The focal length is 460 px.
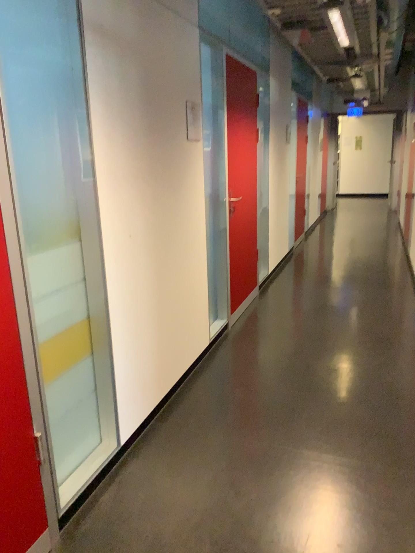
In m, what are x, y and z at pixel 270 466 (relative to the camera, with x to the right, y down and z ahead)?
(0.30, 0.92, 2.14)

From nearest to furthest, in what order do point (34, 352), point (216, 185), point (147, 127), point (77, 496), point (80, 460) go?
point (34, 352)
point (77, 496)
point (80, 460)
point (147, 127)
point (216, 185)

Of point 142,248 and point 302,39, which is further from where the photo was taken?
point 302,39

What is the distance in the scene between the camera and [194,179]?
9.72 feet

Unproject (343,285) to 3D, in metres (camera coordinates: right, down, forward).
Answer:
(1.48, 0.16, 4.95)

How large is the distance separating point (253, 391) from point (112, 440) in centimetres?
100

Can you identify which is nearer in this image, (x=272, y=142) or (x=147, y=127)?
(x=147, y=127)

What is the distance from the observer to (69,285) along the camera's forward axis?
1.92 metres

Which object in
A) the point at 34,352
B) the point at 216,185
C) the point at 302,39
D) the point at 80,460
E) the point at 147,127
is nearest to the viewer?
the point at 34,352

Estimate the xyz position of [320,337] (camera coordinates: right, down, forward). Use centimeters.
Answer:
(89, 52, 361)

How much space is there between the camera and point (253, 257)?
175 inches

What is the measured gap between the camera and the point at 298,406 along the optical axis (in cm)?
265

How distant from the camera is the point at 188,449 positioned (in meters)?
2.30

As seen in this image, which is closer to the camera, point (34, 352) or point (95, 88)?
point (34, 352)

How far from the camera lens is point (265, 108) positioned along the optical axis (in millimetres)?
4453

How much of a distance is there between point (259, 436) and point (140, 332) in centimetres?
82

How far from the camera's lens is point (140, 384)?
2336mm

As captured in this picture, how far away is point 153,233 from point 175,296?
1.67ft

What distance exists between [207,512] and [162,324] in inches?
39.5

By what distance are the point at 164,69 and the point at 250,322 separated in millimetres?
2283

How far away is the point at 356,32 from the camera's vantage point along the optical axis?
143 inches

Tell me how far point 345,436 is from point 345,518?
570 mm

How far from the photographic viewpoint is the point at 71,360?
1.97m
